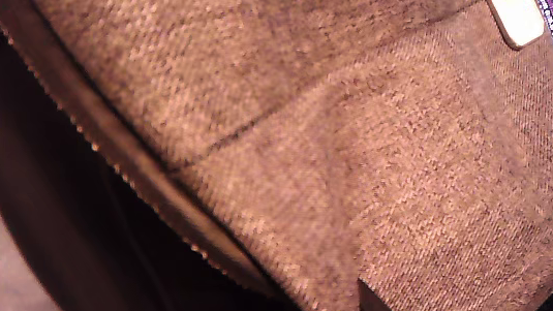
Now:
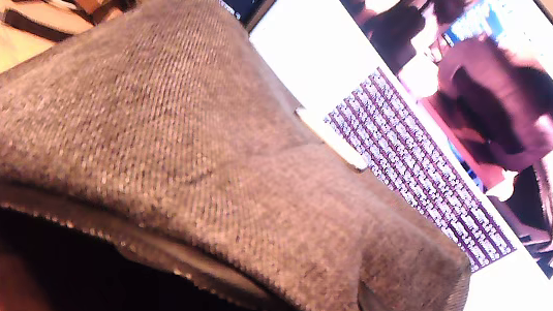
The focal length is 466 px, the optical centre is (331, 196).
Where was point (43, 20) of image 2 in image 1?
out of view
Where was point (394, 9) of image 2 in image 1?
out of view
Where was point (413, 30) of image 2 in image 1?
out of view
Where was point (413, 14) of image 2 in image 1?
out of view
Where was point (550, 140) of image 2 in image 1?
out of view
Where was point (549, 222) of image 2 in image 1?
out of view
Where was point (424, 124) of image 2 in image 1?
out of view
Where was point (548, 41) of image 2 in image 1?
out of view
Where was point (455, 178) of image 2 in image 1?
out of view
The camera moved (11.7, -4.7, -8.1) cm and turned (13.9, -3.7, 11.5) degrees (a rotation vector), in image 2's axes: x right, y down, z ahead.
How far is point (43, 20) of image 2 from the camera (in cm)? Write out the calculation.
Match in image 1: out of view, so can't triangulate
Depth by eye ≈ 60.7 cm
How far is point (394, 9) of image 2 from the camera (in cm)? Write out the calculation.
Match in image 1: out of view, so can't triangulate
Depth by eye ≈ 55.3 cm
